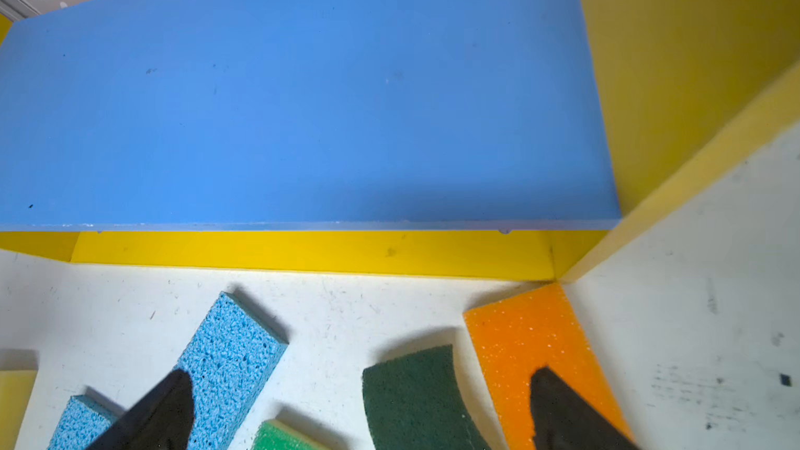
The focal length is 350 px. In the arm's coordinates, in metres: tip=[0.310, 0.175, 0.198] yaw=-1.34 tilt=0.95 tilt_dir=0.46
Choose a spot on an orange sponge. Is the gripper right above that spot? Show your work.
Orange sponge: at (525, 338)
Where the gripper would land: (431, 371)
Error right in the image: about 0.062 m
Error up in the image: about 0.017 m
Image right, in the arm's axes = (cos(yaw), sin(yaw)) = (cos(-1.34), sin(-1.34)) = (0.229, -0.973)
Image up, in the arm's axes = (-sin(yaw), cos(yaw)) = (0.973, 0.229)
Move = error right * image right + error up * image up = 0.062 * (0.229, -0.973) + 0.017 * (0.973, 0.229) = (0.031, -0.056) m
New position = tip + move = (0.310, 0.175) + (0.031, -0.056) = (0.341, 0.119) m
Distance to move = sqrt(0.031^2 + (-0.056)^2) = 0.064 m
Lined up (within 0.02 m)? 0.064 >= 0.02, so no
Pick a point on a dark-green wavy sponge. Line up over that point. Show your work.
Dark-green wavy sponge: at (420, 418)
Where the gripper would land: (431, 371)
Error right in the image: about -0.009 m
Error up in the image: about -0.026 m
Image right, in the arm's axes = (cos(yaw), sin(yaw)) = (cos(-1.34), sin(-1.34)) = (0.229, -0.973)
Image up, in the arm's axes = (-sin(yaw), cos(yaw)) = (0.973, 0.229)
Move = error right * image right + error up * image up = -0.009 * (0.229, -0.973) + (-0.026) * (0.973, 0.229) = (-0.027, 0.003) m
New position = tip + move = (0.310, 0.175) + (-0.027, 0.003) = (0.283, 0.178) m
Distance to move = sqrt((-0.027)^2 + 0.003^2) = 0.027 m
Lined up before the move (within 0.02 m)? 0.027 >= 0.02, so no
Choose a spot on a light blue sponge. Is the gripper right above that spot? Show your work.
Light blue sponge: at (231, 366)
Where the gripper would land: (431, 371)
Error right in the image: about -0.165 m
Error up in the image: about 0.004 m
Image right, in the arm's axes = (cos(yaw), sin(yaw)) = (cos(-1.34), sin(-1.34)) = (0.229, -0.973)
Image up, in the arm's axes = (-sin(yaw), cos(yaw)) = (0.973, 0.229)
Move = error right * image right + error up * image up = -0.165 * (0.229, -0.973) + 0.004 * (0.973, 0.229) = (-0.034, 0.161) m
New position = tip + move = (0.310, 0.175) + (-0.034, 0.161) = (0.276, 0.336) m
Distance to move = sqrt((-0.034)^2 + 0.161^2) = 0.165 m
Lined up (within 0.02 m)? 0.165 >= 0.02, so no
